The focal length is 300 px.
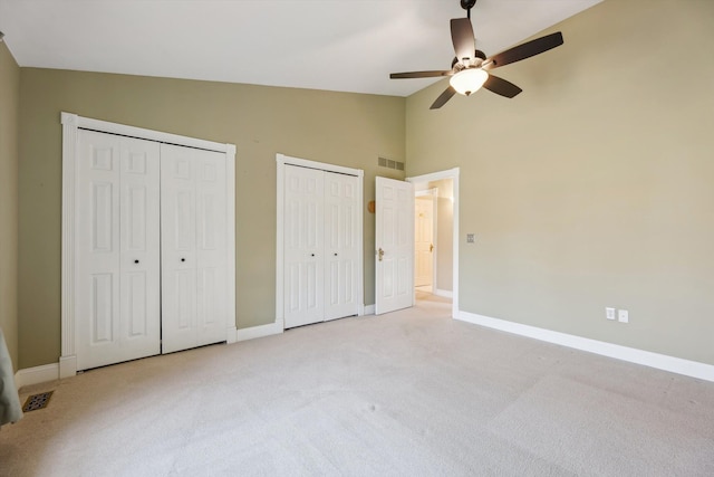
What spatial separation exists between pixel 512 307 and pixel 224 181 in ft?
12.5

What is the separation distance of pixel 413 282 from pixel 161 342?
12.0 feet

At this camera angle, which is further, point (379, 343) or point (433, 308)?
point (433, 308)

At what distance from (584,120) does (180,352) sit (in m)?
4.94

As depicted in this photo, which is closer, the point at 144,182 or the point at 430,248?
the point at 144,182

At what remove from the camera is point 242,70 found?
10.6ft

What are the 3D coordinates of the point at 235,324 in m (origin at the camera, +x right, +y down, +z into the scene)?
(-1.39, 0.99, 3.49)

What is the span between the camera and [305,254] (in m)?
4.03

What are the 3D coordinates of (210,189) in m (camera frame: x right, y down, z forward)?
(-1.60, -0.54, 3.31)

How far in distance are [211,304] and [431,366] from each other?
2.40m

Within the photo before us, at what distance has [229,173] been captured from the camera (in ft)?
11.2

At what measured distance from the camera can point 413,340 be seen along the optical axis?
3.55m

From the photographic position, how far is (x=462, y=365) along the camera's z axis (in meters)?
2.87

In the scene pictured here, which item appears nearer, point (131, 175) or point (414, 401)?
point (414, 401)

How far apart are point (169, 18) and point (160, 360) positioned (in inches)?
116

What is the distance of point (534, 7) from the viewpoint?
3.05 metres

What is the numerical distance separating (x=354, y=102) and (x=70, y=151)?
3347 millimetres

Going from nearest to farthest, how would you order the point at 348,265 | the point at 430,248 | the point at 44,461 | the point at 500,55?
the point at 44,461, the point at 500,55, the point at 348,265, the point at 430,248

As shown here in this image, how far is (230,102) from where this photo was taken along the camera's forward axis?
11.3 ft

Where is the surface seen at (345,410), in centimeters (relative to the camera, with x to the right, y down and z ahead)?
(-8, 120, 211)

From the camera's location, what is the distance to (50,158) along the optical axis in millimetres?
2547

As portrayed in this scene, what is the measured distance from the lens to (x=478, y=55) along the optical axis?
2652 mm

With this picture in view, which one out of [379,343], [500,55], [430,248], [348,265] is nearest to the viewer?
[500,55]
